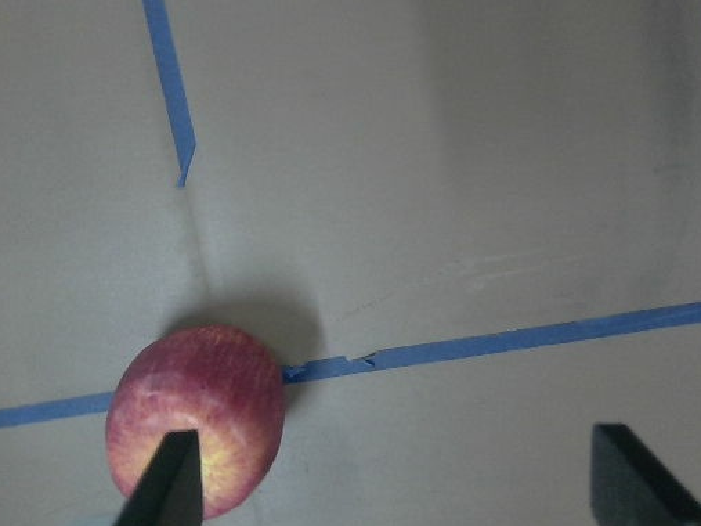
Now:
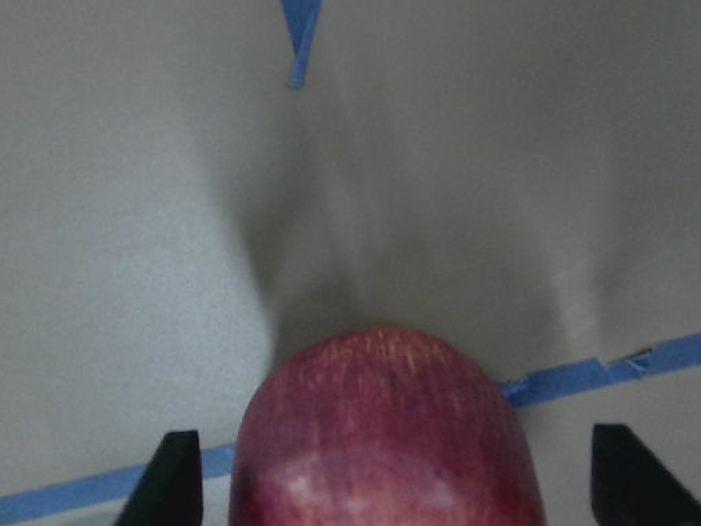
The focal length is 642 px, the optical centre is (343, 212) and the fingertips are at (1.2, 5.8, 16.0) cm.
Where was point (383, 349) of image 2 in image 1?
[207, 333]
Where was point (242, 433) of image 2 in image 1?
[125, 370]
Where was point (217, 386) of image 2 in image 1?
[127, 352]
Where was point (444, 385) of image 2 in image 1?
[229, 352]
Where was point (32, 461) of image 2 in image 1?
[14, 390]
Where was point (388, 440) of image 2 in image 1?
[184, 370]
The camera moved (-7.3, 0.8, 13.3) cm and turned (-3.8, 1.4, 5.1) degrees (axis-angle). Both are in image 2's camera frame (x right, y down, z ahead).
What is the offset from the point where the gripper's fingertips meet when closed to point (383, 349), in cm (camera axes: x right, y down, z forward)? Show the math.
In image 1: (207, 333)
Lens distortion: small
Without the rotation = (207, 333) rotated by (3.8, -1.4, -5.1) degrees = (201, 302)
Disparity in x = 201 - 383 = -182 px
Pixels from centre = 201 - 343 = -142 px
Depth = (focal length × move right - pixels from centre × move ahead) / disparity = (642 × (-7.3) - (-142) × 13.3) / (-182) = (-4686.6 - (-1888.6)) / (-182) = -2798 / (-182) = 15.4 cm
Right of the camera = (x - centre x) × depth / focal length = (383 - 343) × 15.4 / 642 = 1.0 cm
Down from the camera = (y - centre y) × depth / focal length = (349 - 212) × 15.4 / 642 = 3.3 cm
Offset = (right, down, depth) - fingertips = (1.0, 3.3, 15.4) - (1.2, 5.8, 16.0) = (-0.2, -2.5, -0.6) cm
Between the fingers? no
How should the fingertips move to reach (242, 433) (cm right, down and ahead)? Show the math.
In image 1: (125, 370)
Lens distortion: small
Without the rotation = (125, 370) rotated by (3.8, -1.4, -5.1) degrees = (124, 346)
Disparity in x = 124 - 242 = -118 px
Pixels from centre = 124 - 343 = -219 px
Depth = (focal length × move right - pixels from centre × move ahead) / disparity = (642 × (-7.3) - (-219) × 13.3) / (-118) = (-4686.6 - (-2912.7)) / (-118) = -1773.9 / (-118) = 15.0 cm
Right of the camera = (x - centre x) × depth / focal length = (242 - 343) × 15.0 / 642 = -2.4 cm
Down from the camera = (y - centre y) × depth / focal length = (433 - 212) × 15.0 / 642 = 5.2 cm
Offset = (right, down, depth) - fingertips = (-2.4, 5.2, 15.0) - (1.2, 5.8, 16.0) = (-3.6, -0.6, -1.0) cm
Between the fingers? maybe
